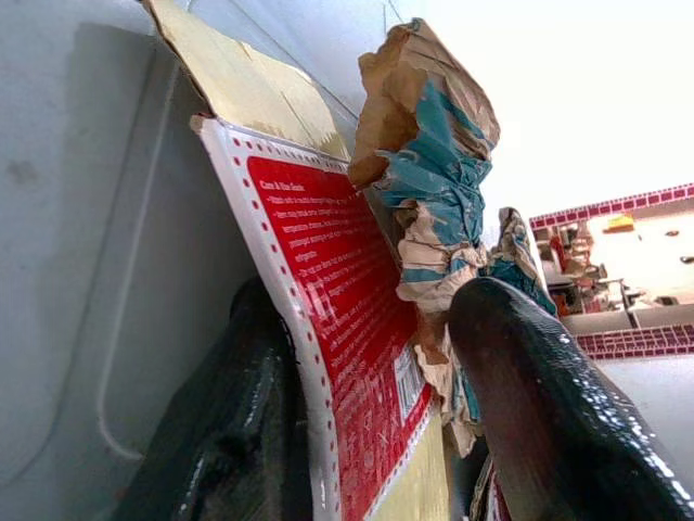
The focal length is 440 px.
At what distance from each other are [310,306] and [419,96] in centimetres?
7.3

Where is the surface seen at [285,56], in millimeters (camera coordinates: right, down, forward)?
(-22, -70, 150)

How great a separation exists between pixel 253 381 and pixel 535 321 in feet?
0.155

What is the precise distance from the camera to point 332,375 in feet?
0.245

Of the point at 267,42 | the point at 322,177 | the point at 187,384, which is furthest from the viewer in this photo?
the point at 267,42

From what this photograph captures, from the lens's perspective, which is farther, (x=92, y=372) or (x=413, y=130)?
(x=413, y=130)

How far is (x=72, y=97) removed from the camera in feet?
0.238

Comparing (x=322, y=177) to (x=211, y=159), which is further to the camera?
(x=322, y=177)

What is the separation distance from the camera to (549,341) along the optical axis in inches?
2.76

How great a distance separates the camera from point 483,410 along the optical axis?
0.249ft

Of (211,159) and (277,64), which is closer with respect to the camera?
(211,159)

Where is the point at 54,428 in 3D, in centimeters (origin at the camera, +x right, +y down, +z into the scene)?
(-4.2, 2.4, 6.2)

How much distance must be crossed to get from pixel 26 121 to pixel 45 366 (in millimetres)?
37

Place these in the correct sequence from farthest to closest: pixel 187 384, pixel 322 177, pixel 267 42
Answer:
pixel 267 42 > pixel 322 177 > pixel 187 384

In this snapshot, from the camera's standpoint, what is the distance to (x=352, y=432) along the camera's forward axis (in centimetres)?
7.9

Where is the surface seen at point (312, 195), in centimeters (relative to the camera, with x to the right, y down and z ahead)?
(-0.8, -1.4, 9.6)

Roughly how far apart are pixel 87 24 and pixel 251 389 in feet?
0.227

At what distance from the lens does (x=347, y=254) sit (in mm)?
100

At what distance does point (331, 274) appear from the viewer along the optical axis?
8.8 cm

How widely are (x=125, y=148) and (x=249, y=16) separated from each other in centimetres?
8.2

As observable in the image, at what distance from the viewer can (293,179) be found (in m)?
0.089

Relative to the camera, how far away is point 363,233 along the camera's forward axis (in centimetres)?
11.6

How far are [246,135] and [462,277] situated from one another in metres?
0.067
